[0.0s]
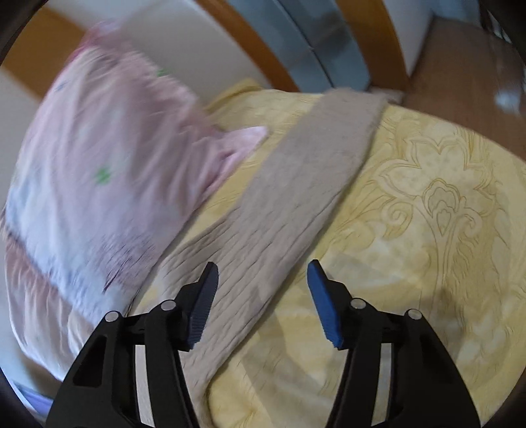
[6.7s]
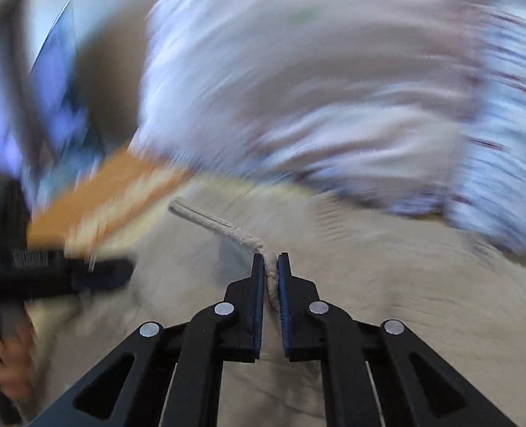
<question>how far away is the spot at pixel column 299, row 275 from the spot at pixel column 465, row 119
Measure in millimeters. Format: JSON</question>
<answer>{"estimate_mm": 241}</answer>
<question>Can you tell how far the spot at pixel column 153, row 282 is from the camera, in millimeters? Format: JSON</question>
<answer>{"estimate_mm": 189}</answer>
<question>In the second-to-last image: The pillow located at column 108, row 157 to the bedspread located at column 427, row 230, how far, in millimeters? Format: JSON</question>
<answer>{"estimate_mm": 303}</answer>
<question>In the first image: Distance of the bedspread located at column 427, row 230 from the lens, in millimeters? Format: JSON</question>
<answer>{"estimate_mm": 101}</answer>
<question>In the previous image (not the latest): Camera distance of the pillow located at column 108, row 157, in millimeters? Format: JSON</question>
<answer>{"estimate_mm": 175}</answer>
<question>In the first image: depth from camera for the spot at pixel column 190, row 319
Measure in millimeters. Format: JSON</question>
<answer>{"estimate_mm": 71}</answer>
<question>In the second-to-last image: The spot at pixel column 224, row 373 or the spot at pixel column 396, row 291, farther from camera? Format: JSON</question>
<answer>{"estimate": "spot at pixel column 224, row 373"}</answer>
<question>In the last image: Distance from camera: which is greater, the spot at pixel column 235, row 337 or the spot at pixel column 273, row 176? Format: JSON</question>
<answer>{"estimate": "spot at pixel column 273, row 176"}</answer>
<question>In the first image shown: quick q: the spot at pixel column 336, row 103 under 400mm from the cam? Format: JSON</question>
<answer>{"estimate": true}</answer>
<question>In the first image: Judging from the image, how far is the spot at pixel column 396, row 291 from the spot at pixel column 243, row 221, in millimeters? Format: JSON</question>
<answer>{"estimate_mm": 148}</answer>
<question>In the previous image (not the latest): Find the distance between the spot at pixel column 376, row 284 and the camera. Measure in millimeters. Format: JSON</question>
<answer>{"estimate_mm": 109}</answer>
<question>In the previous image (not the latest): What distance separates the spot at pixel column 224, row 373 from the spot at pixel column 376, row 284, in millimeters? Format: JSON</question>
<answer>{"estimate_mm": 148}</answer>
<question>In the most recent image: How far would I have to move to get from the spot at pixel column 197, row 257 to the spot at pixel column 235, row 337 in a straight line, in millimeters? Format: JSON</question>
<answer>{"estimate_mm": 142}</answer>
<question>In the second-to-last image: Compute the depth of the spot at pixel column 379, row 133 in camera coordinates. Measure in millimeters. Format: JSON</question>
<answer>{"estimate_mm": 152}</answer>
